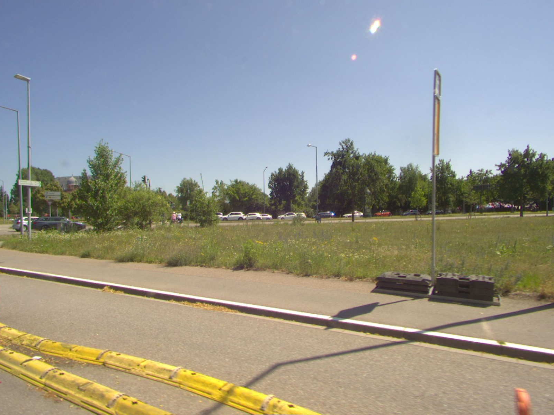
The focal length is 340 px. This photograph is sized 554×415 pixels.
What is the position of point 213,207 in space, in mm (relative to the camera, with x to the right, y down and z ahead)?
(-5830, 27, 31223)

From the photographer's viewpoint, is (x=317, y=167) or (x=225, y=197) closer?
(x=317, y=167)

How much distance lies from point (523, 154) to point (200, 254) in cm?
5996

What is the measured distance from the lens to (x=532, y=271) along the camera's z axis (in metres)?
7.04

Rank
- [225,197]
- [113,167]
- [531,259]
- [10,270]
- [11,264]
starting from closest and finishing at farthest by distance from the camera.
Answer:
[531,259] → [10,270] → [11,264] → [113,167] → [225,197]

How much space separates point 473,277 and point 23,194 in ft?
104

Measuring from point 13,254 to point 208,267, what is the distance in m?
9.25

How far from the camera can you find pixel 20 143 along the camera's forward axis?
88.2 ft

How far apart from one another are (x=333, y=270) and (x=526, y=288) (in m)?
3.45

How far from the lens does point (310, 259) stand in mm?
7749

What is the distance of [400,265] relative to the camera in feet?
26.7

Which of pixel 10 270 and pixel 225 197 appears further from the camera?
pixel 225 197

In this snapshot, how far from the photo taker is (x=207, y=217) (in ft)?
102

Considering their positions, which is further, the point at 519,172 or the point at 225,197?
the point at 225,197

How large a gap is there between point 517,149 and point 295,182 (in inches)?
1454

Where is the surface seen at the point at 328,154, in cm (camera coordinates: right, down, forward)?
(683, -686, 4559)

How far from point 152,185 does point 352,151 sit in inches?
1094

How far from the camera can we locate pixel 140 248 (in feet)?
34.9

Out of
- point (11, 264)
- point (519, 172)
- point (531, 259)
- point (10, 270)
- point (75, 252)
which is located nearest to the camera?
point (531, 259)

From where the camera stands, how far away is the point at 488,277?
5969 millimetres

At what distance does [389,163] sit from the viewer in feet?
252

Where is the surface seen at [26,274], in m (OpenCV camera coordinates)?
(-6.82, 1.75, 9.16)

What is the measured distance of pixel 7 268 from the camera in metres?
9.80
